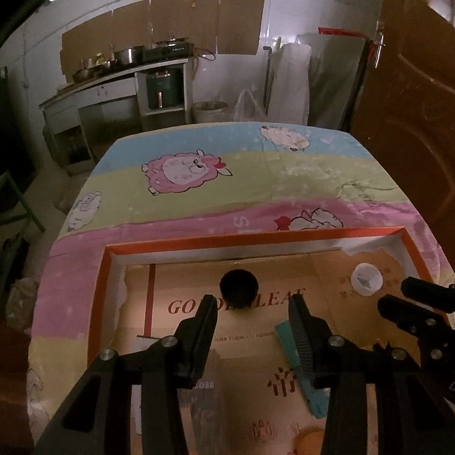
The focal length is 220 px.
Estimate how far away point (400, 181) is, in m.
0.59
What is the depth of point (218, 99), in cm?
150.1
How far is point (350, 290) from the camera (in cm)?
17.9
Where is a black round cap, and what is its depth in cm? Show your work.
Position in the image: (238, 285)
Edge pixels: (219, 288), (258, 288)
Span in the image = 258 − 219 = 39 px
Real span ≈ 3.0 cm
Distance from the camera = focal length × real span ÷ span in the image = 220 × 3.0 ÷ 39 = 16.9 cm
